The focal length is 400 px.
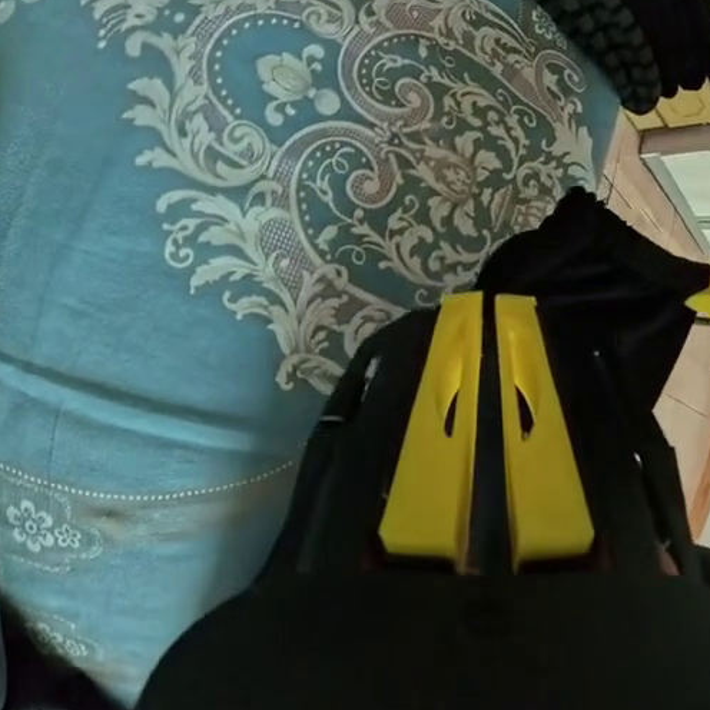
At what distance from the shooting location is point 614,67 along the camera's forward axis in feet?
1.35

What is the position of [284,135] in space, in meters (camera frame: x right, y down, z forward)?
(-0.070, -0.180, 0.315)

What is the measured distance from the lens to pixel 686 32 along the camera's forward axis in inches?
12.39

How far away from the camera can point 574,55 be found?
0.41m

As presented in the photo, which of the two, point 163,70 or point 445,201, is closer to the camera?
point 163,70

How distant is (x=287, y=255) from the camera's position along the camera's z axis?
33.8 cm

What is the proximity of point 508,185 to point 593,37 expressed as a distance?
0.29m

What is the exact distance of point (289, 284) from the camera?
13.56 inches

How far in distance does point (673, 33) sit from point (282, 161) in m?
0.58

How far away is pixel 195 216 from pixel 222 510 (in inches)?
9.71

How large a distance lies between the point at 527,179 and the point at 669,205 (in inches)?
100.73

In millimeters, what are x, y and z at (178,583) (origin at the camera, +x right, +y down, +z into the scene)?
(-182, 213, 346)

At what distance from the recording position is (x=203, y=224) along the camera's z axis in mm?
307

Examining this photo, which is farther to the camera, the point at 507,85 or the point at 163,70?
the point at 507,85

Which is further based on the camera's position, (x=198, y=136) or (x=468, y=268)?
(x=468, y=268)

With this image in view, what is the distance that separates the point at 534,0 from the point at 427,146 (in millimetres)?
308

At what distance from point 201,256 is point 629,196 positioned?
2.30 m

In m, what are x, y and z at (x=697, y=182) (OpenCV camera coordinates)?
(1.963, -1.020, 1.614)

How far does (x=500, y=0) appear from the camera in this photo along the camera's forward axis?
0.35 meters

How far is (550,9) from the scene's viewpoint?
371 millimetres

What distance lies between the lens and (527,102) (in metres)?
0.40
